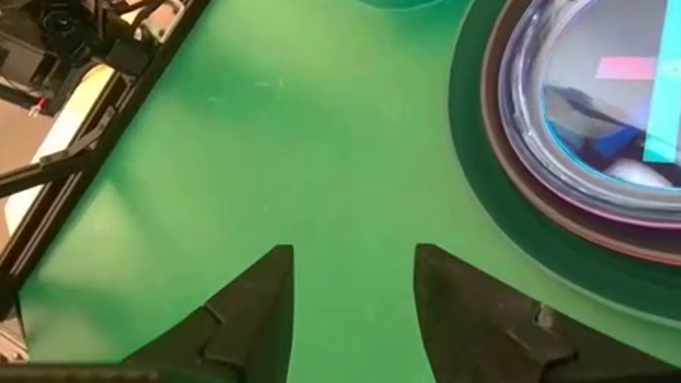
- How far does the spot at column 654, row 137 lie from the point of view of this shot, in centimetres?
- about 23.8 cm
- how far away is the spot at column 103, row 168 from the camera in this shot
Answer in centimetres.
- about 60.0 cm
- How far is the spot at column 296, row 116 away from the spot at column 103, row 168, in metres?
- about 0.323 m
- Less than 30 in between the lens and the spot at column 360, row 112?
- yes
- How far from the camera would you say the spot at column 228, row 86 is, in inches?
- about 19.2 in
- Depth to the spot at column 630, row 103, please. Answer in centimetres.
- about 24.9 cm
